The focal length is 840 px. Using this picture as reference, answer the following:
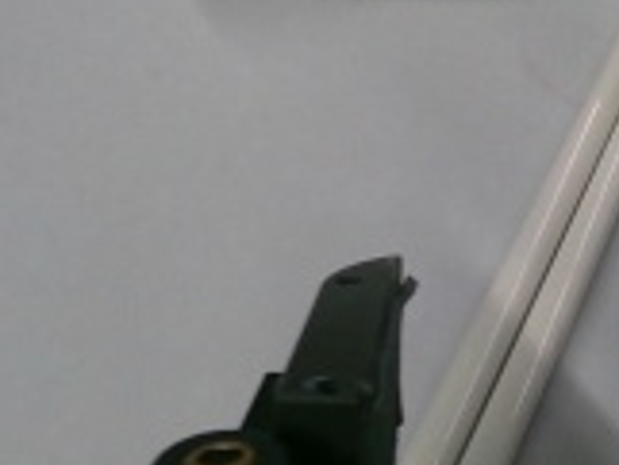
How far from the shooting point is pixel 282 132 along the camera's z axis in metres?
0.159

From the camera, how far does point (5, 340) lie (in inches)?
6.13

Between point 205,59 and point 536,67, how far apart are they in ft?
0.215

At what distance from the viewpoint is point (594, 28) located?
0.149m

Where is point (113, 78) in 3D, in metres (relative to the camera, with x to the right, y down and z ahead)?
(-0.038, -0.031, 0.176)

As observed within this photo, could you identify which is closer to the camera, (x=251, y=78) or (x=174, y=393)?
(x=174, y=393)

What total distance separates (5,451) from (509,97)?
10.5cm

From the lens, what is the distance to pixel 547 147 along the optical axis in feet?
0.464

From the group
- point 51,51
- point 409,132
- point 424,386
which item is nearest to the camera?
point 424,386

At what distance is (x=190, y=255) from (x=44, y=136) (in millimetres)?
44

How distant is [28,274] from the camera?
6.33 inches

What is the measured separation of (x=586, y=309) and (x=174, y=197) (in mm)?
77

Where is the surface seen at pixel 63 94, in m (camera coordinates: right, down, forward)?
(-0.048, -0.028, 0.178)

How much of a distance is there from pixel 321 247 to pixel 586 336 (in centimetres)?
4.7

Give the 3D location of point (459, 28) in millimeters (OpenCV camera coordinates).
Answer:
(29, -39, 158)

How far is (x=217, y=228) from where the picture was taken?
0.153m

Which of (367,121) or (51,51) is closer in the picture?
(367,121)

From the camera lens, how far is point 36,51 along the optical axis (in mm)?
185

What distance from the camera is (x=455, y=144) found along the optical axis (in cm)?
14.7

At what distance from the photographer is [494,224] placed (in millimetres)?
138

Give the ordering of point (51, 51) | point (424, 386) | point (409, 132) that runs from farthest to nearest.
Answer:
point (51, 51) > point (409, 132) > point (424, 386)

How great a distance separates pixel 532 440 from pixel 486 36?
0.076 metres
